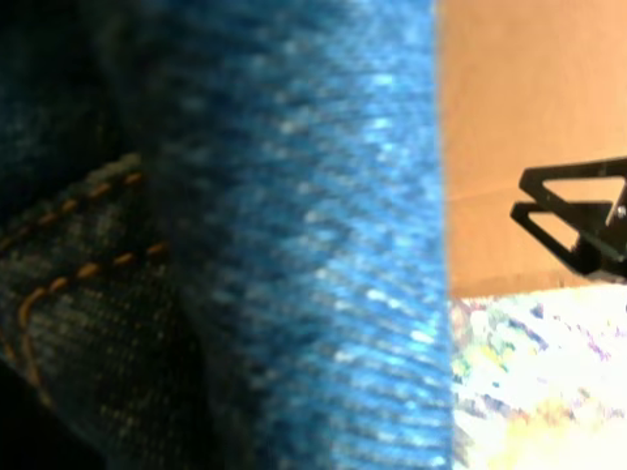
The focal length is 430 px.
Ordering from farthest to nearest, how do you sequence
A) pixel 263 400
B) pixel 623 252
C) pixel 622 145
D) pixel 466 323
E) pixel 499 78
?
pixel 466 323 > pixel 499 78 > pixel 622 145 > pixel 623 252 > pixel 263 400

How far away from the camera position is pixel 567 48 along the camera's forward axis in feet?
2.311

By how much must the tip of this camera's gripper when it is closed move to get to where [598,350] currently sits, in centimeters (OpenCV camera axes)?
(54.3, 18.5, 70.7)

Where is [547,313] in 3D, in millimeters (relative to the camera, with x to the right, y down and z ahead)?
(461, 156, 834)

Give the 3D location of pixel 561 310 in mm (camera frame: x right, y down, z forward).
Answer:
(479, 146, 820)

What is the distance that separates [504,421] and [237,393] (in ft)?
3.424

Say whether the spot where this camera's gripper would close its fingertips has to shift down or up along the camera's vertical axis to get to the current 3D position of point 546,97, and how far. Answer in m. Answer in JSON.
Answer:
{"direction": "up", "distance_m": 0.273}

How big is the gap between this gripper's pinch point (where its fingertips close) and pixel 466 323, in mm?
905

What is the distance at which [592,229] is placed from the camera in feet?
0.879

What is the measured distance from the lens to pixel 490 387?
930 mm

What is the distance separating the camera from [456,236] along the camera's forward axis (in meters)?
0.867

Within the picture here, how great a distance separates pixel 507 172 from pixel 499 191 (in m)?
0.037

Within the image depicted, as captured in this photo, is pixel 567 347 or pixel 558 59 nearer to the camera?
pixel 558 59

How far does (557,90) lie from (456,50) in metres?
0.188

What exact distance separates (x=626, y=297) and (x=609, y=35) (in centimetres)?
44.6

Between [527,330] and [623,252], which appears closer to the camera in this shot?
[623,252]

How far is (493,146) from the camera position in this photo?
0.792 metres

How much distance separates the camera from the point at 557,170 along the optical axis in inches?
11.35

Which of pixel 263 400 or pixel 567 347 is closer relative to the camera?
pixel 263 400

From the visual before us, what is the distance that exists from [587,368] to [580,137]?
0.443m

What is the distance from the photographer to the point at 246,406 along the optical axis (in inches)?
2.36

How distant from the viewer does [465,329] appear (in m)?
0.927

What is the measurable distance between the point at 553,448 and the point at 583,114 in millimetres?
674

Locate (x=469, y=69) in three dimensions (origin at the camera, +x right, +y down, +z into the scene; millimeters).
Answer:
(286, -303, 779)

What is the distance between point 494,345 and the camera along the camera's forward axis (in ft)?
2.961

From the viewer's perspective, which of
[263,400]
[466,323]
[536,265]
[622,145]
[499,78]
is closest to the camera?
[263,400]

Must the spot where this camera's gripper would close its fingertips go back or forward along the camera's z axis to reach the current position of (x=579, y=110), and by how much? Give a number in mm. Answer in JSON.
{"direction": "forward", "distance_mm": 620}
